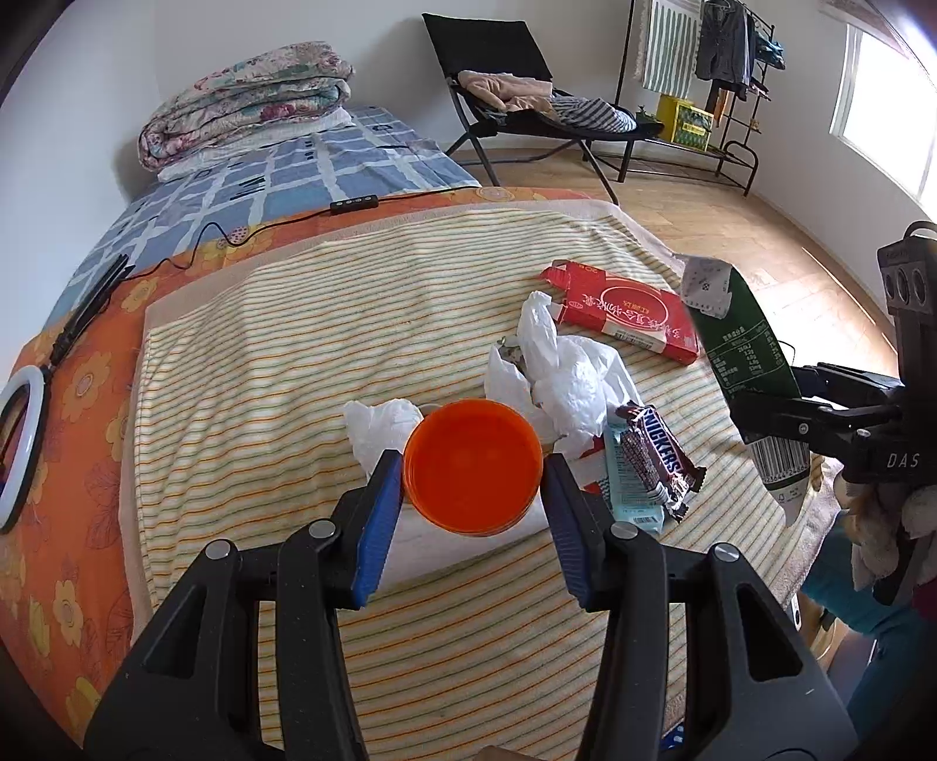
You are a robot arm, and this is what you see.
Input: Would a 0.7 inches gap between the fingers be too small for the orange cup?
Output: yes
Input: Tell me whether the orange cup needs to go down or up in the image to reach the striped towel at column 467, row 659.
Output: down
